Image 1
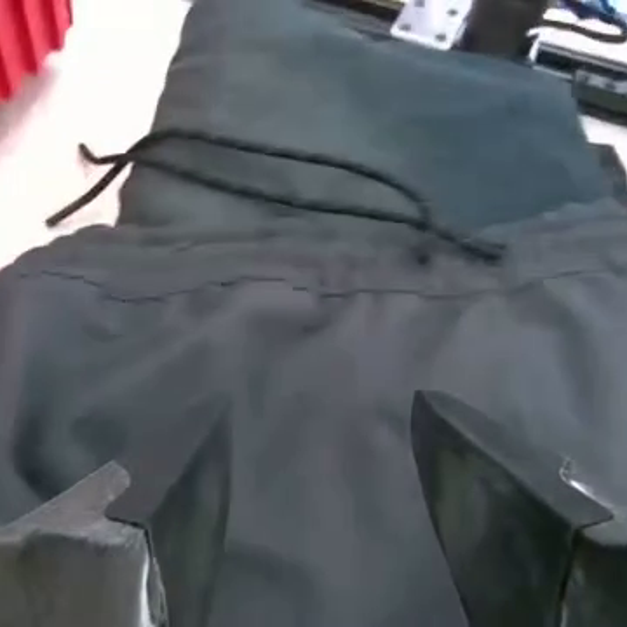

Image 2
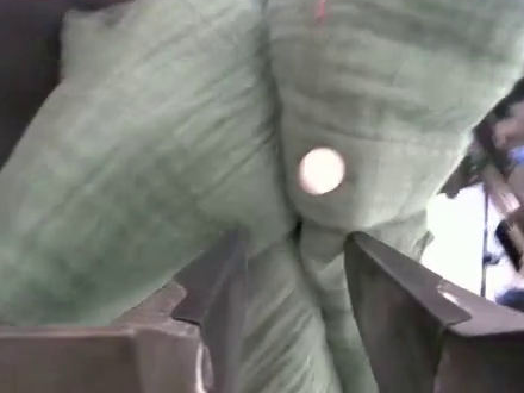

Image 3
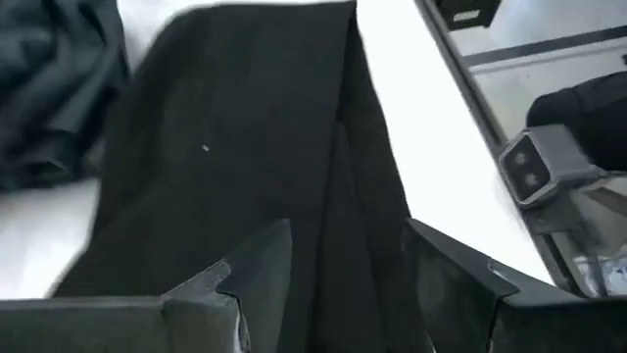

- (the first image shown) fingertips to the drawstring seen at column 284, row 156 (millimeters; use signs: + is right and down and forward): [-3, -34, +211]
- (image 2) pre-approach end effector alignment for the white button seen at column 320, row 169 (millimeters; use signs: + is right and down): [+6, -23]
